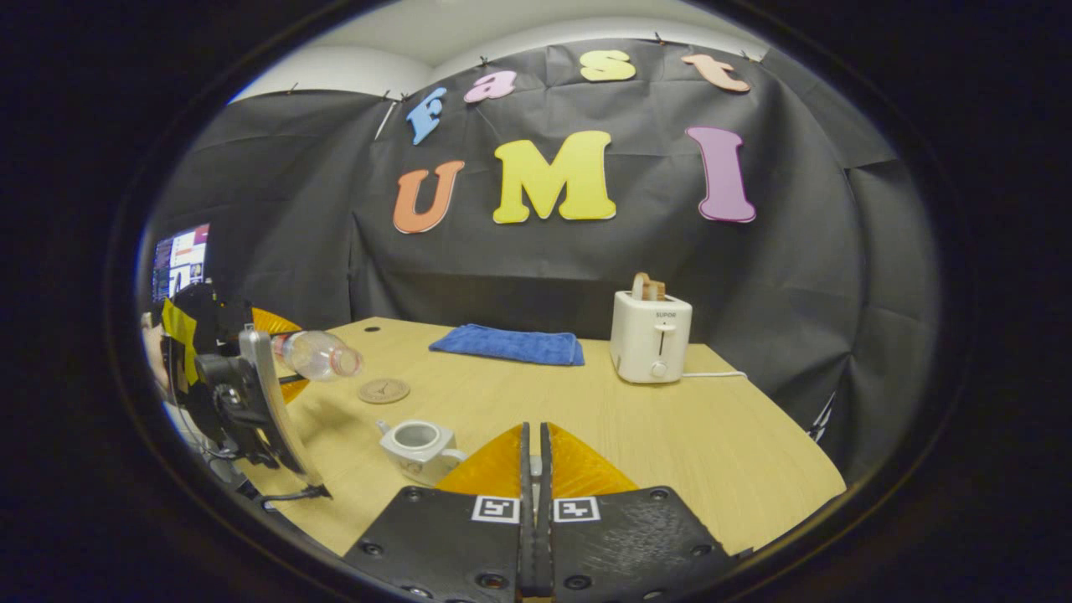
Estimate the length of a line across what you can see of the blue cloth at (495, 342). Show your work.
True size ≈ 35.0 cm
Endpoints: (443, 338), (582, 351)
Size in the image = sqrt((582 - 443)^2 + (351 - 338)^2) = 140 px
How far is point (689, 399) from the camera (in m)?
0.37
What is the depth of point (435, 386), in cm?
42.9
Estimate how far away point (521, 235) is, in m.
0.73
